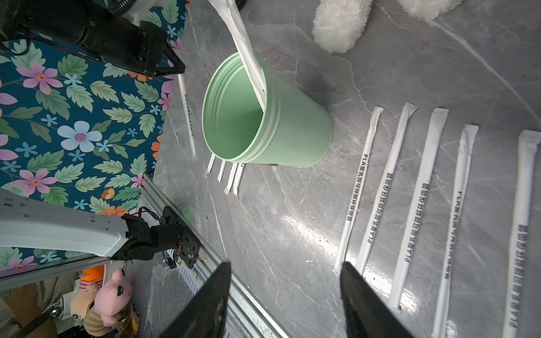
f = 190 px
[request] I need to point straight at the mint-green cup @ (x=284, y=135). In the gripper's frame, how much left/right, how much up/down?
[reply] Shift 0.004 m right and 0.024 m up.
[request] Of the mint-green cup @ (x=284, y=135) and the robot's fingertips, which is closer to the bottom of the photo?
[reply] The robot's fingertips are closer to the bottom edge than the mint-green cup @ (x=284, y=135).
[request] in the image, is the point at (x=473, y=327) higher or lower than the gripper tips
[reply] The point at (x=473, y=327) is lower in the image.
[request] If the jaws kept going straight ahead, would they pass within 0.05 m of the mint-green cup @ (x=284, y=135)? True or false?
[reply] true
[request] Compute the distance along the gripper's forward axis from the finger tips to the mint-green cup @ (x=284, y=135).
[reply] About 0.130 m along the axis.
